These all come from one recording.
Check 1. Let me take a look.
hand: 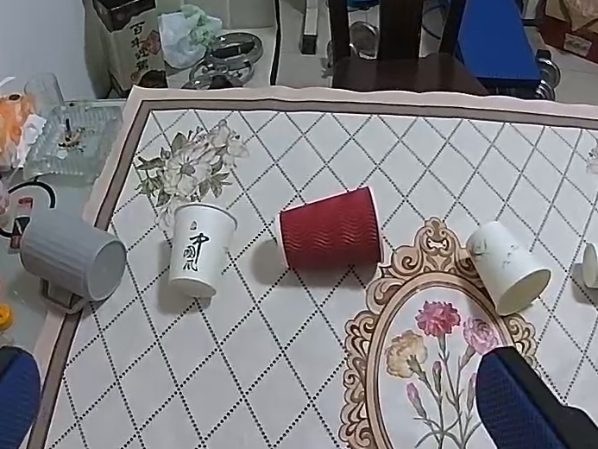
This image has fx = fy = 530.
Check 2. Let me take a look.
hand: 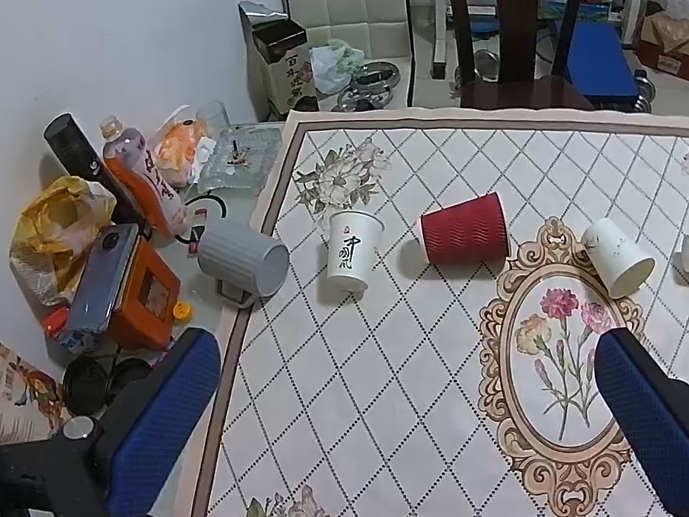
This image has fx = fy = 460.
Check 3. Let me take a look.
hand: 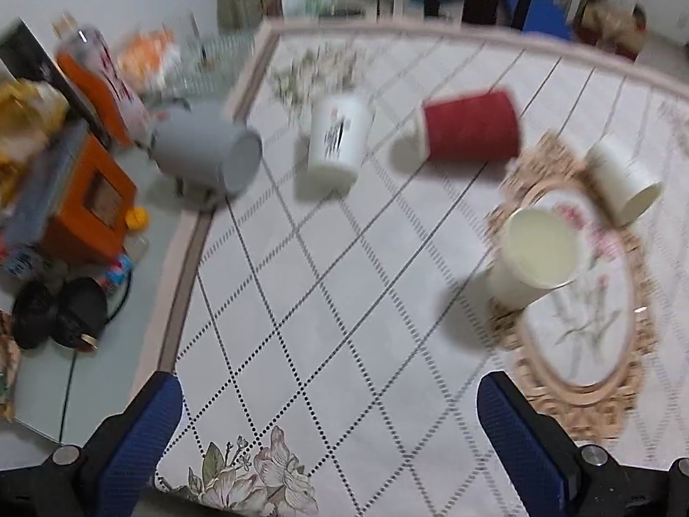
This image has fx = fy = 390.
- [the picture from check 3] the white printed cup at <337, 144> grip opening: 61 millimeters
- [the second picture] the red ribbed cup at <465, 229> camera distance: 552 millimeters
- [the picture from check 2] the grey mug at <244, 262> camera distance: 540 millimeters
